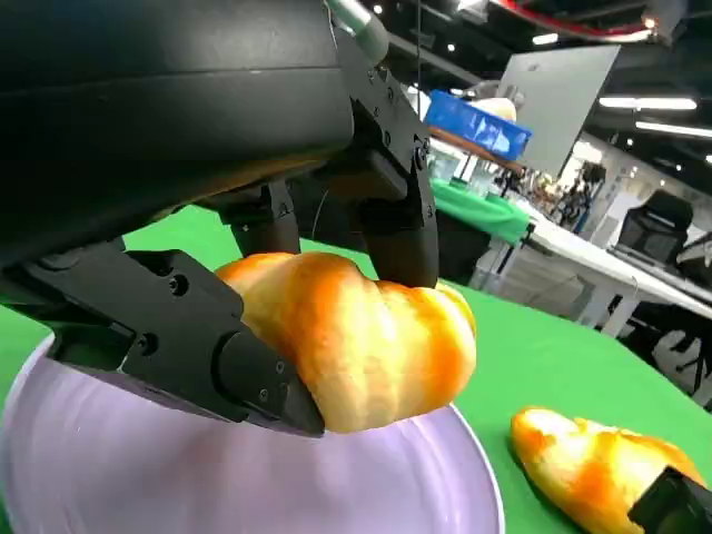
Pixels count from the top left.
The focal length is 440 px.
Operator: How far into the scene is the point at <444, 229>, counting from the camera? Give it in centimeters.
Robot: 91 centimeters
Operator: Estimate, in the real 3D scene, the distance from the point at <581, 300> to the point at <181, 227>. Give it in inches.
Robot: 42 inches
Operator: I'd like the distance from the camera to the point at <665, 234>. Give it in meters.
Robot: 2.84 meters
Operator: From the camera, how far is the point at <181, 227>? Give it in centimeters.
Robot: 40 centimeters
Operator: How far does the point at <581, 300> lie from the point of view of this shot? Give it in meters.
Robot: 1.15 meters
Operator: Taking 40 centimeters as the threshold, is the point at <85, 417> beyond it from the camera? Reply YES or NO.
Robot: NO
